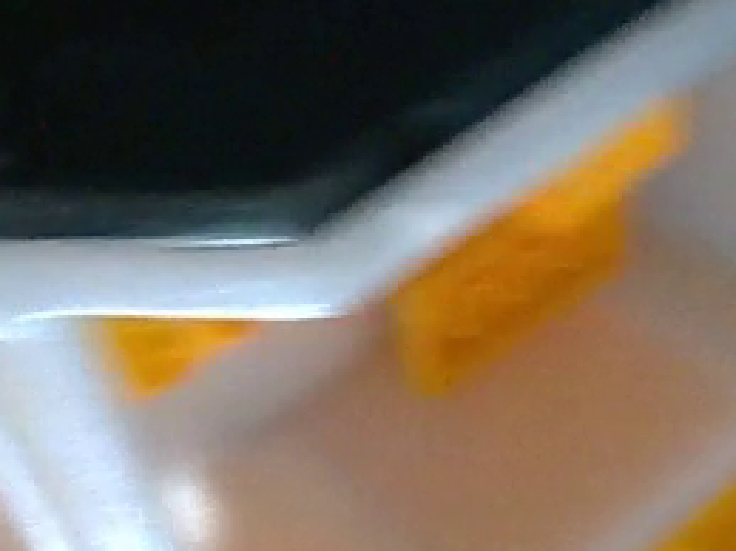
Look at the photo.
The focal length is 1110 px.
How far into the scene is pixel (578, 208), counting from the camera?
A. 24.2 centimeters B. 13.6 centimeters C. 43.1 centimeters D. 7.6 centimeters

A. 24.2 centimeters

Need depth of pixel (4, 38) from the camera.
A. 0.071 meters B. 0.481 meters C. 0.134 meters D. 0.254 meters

C. 0.134 meters

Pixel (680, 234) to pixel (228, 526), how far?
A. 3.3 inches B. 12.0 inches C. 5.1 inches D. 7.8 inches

C. 5.1 inches

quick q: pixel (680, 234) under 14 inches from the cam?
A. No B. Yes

B. Yes

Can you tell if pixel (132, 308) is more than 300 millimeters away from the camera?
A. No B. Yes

A. No

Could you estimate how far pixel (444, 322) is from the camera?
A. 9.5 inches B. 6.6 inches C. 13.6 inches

A. 9.5 inches

